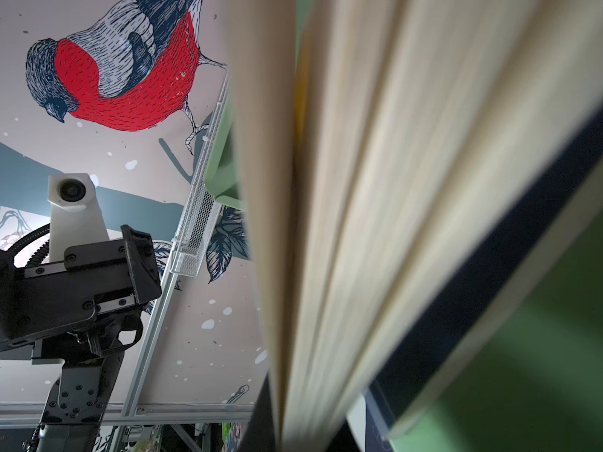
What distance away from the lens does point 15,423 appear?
1.890ft

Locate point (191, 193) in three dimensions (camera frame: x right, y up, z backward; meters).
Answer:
(-0.231, 0.065, -0.526)

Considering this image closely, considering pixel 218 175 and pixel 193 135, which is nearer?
pixel 218 175

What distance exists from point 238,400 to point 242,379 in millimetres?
86

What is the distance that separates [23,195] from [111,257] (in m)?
0.41

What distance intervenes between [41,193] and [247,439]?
25.31 inches

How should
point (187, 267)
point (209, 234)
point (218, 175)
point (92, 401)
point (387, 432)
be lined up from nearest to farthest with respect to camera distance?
point (387, 432) → point (218, 175) → point (92, 401) → point (209, 234) → point (187, 267)

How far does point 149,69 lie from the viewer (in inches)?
17.93

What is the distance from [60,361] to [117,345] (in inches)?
2.25

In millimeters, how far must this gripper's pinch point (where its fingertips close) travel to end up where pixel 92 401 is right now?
331

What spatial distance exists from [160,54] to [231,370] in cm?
76.2

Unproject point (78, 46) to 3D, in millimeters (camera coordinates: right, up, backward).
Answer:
(-375, 281, -415)

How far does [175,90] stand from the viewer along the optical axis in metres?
0.48

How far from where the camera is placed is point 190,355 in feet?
2.30

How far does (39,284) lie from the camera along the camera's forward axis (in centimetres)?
21.9

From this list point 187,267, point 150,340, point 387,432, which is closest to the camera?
point 387,432

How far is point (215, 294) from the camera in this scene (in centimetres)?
65.7

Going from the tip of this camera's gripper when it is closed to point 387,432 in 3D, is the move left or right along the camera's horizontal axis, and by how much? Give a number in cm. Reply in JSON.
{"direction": "right", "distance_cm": 3.3}

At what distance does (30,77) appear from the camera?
0.41m

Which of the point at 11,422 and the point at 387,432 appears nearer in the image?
the point at 387,432

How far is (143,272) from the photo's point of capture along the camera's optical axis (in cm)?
22.0

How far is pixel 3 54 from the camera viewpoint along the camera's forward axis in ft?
1.29

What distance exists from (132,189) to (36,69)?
22.2cm

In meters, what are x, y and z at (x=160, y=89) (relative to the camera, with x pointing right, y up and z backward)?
(-0.266, 0.240, -0.471)

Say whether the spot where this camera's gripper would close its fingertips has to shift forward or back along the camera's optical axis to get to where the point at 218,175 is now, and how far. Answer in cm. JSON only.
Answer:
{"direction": "forward", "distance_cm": 12.6}

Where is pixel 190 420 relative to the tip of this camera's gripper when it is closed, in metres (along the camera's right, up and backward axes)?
(-0.321, -0.476, -0.639)

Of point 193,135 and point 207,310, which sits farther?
point 207,310
